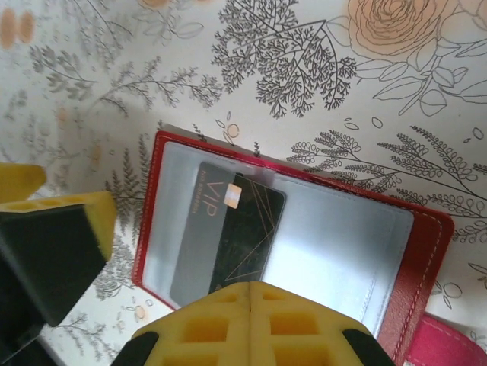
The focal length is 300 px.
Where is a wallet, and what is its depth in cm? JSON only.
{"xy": [230, 216], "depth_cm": 16.1}
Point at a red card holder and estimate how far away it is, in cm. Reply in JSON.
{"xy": [431, 232], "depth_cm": 11.3}
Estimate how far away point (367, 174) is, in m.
0.126
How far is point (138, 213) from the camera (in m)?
0.203
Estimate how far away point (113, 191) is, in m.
0.217
